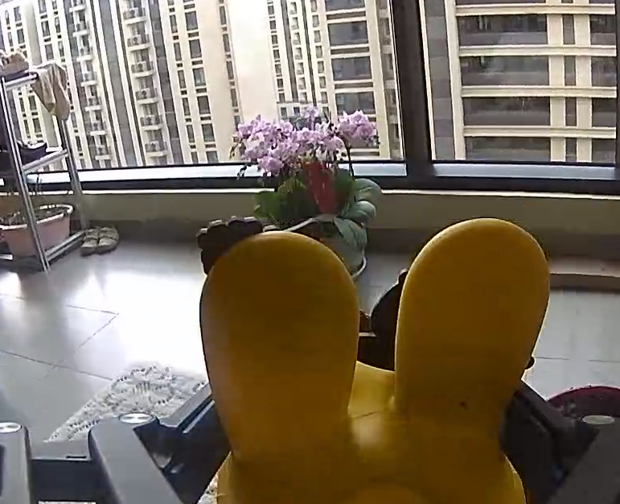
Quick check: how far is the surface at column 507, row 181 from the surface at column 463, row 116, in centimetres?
25.1 centimetres
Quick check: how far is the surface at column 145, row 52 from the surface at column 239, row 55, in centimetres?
42.6 centimetres
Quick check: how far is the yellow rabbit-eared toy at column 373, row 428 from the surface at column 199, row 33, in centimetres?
219.9 centimetres
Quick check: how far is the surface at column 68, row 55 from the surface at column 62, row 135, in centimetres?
37.3 centimetres
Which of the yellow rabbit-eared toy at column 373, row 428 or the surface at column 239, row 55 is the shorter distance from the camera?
the yellow rabbit-eared toy at column 373, row 428
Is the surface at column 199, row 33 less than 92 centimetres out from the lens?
no
